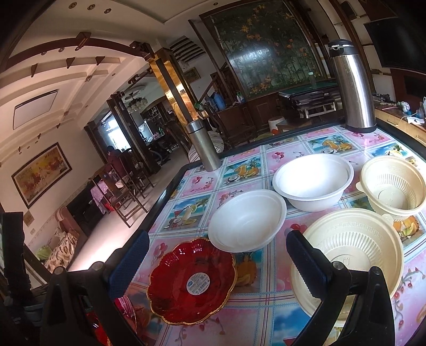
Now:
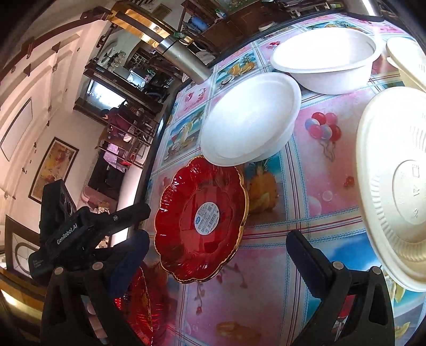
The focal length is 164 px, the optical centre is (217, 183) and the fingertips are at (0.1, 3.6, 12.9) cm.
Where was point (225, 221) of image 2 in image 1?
[213, 289]
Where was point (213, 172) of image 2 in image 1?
[210, 252]
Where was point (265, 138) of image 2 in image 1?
[256, 238]
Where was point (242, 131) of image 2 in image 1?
[240, 229]
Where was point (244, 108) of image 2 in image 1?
[245, 212]
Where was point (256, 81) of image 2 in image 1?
[257, 194]
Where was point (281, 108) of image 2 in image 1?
[271, 219]
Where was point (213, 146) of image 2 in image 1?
[217, 234]
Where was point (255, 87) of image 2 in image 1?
[256, 198]
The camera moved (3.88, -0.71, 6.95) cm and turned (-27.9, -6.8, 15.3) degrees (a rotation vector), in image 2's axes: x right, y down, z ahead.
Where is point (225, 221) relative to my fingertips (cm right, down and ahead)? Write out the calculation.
In image 1: (213, 289)
Lens distortion: too large to triangulate
Depth ≈ 17.2 cm
Right of the camera = (x - centre x) × depth / focal length = (225 - 217) × 17.2 / 164 = 0.8 cm
Down from the camera = (y - centre y) × depth / focal length = (221 - 183) × 17.2 / 164 = 4.0 cm
Offset = (right, down, depth) - fingertips = (0.8, 4.0, 17.2) - (0.1, 3.6, 12.9) = (0.7, 0.4, 4.3) cm
Between the fingers? no
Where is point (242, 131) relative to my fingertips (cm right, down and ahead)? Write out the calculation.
In image 1: (240, 229)
Lens distortion: small
Without the rotation = (240, 229) rotated by (27.9, 6.8, -15.3) degrees = (261, 138)
Parallax in x = 261 - 242 = 19 px
Pixels from centre = 261 - 217 = 44 px
Depth = (focal length × move right - pixels from centre × move ahead) / parallax = (164 × 3.88 - 44 × 6.95) / 19 = (636.32 - 305.8) / 19 = 330.52 / 19 = 17.4 cm
Right of the camera ≈ 2.8 cm
Down from the camera ≈ -5.8 cm
Offset = (right, down, depth) - fingertips = (2.8, -5.8, 17.4) - (0.1, 3.6, 12.9) = (2.7, -9.4, 4.5) cm
Between the fingers? no
